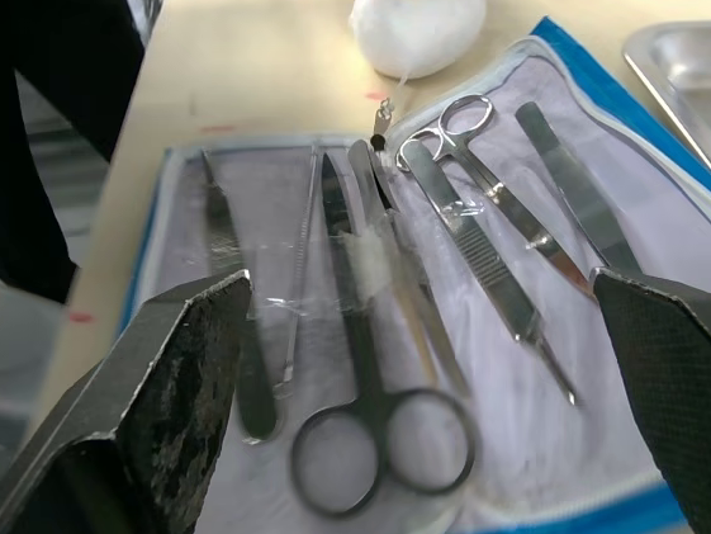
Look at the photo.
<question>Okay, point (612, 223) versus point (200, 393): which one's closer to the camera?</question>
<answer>point (200, 393)</answer>
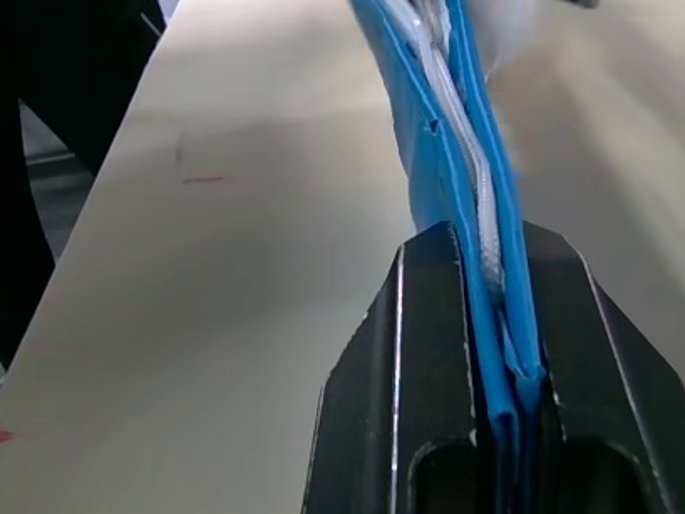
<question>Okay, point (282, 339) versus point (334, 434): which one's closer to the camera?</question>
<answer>point (334, 434)</answer>
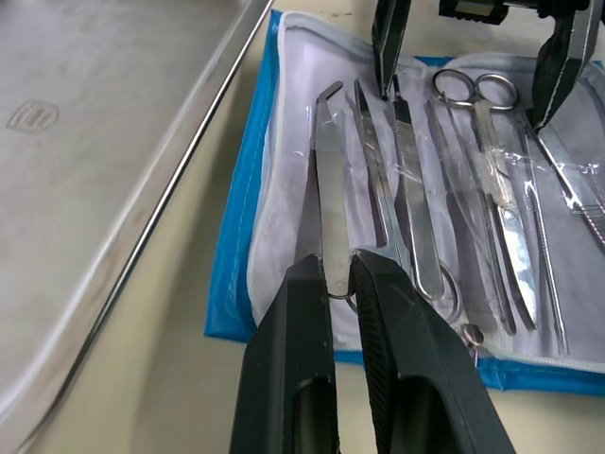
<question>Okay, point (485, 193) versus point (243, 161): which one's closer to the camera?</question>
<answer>point (243, 161)</answer>
